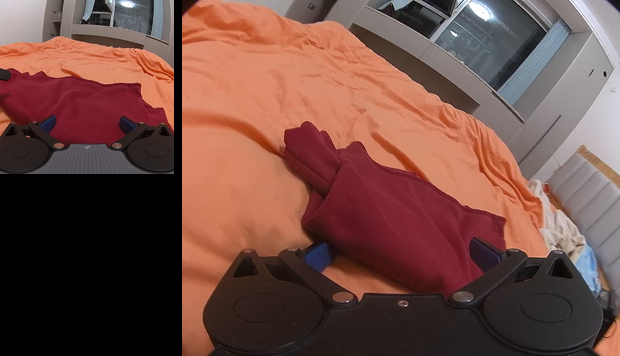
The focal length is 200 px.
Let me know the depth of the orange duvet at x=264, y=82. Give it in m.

0.306 metres

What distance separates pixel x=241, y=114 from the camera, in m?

0.145 metres

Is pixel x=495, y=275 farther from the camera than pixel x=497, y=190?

No

